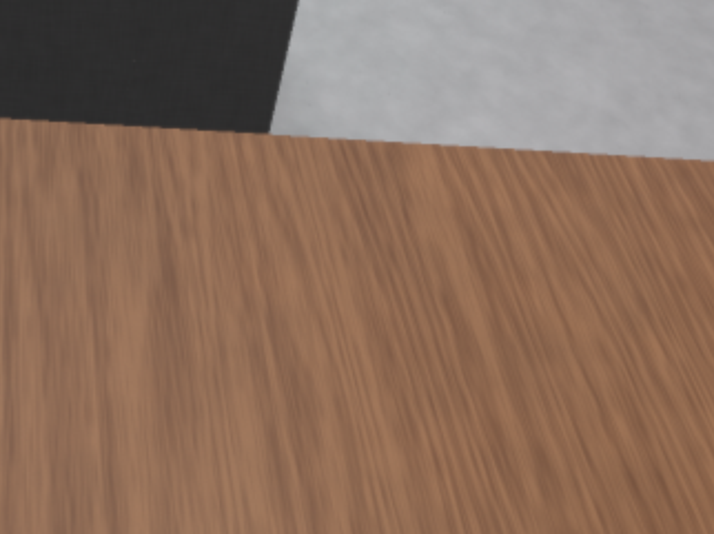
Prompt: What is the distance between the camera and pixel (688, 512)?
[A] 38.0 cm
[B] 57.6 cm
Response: [A]

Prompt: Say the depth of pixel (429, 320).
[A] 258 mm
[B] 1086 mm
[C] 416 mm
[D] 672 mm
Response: [C]

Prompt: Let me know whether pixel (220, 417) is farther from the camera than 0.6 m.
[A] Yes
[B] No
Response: [B]

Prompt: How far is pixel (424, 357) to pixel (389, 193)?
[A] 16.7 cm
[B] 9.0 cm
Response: [B]

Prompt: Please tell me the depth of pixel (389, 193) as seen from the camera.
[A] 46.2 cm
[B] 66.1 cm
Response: [A]

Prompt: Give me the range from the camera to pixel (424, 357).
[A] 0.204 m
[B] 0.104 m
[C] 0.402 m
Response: [C]

